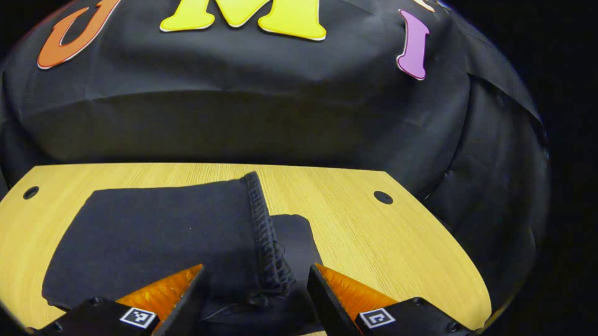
[request] In the actual world, pixel (397,282) is how far from the tabletop seen at (394,237), in centimetres? Round it. Don't use digits.
[reply] eleven centimetres
[request] What distance separates the tabletop seen at (394,237) from the camera, in centimetres? Round it. Don't use digits.
[reply] thirty-two centimetres
[request] Can you tell how far pixel (390,98) is from the camera, in centimetres? Round it. Don't use digits.
[reply] forty-nine centimetres
[request] how far away is pixel (397,282) from the camera in this shot
Give it in centimetres. Round it. Don't use digits.
[reply] twenty-two centimetres
